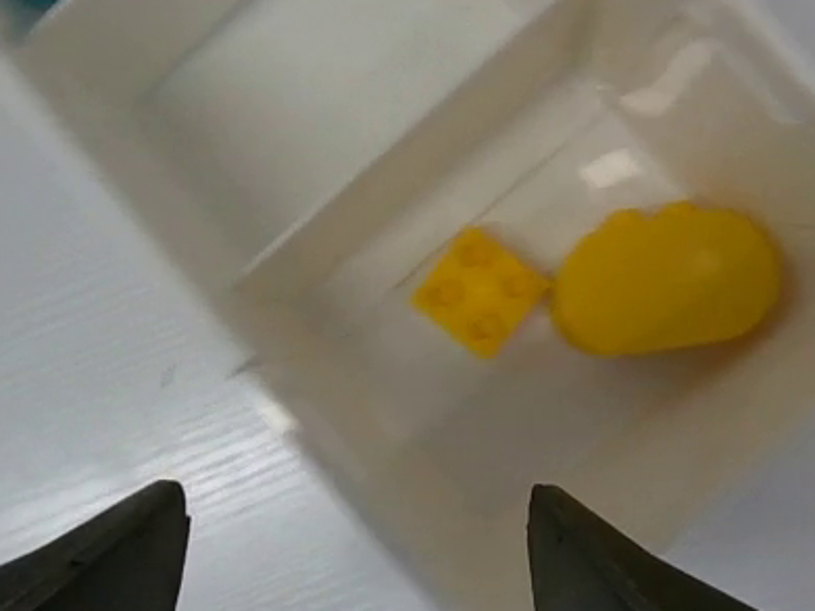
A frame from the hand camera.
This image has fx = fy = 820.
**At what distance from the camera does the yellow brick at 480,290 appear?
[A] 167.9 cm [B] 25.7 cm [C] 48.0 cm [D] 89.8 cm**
[B]

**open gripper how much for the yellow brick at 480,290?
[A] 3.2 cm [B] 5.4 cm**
[A]

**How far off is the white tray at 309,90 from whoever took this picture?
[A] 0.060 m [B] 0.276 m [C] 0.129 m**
[B]

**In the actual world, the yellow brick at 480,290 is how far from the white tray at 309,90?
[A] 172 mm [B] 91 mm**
[B]

